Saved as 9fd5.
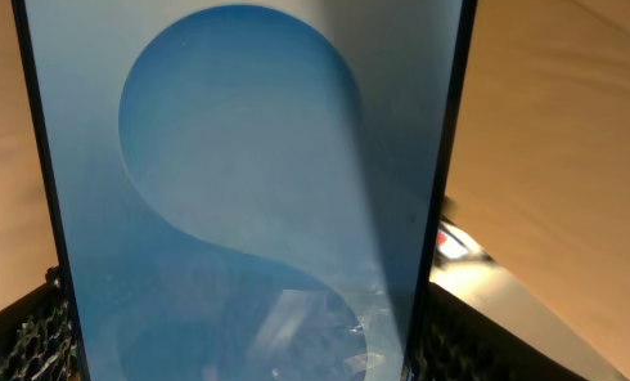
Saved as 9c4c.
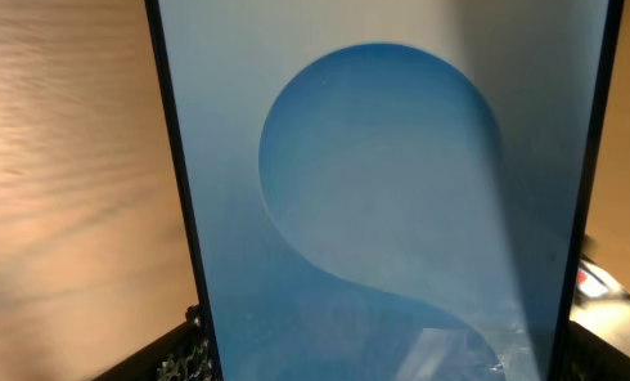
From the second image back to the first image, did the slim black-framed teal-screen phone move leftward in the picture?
yes
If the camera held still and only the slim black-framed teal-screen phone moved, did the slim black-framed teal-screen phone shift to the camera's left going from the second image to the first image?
yes
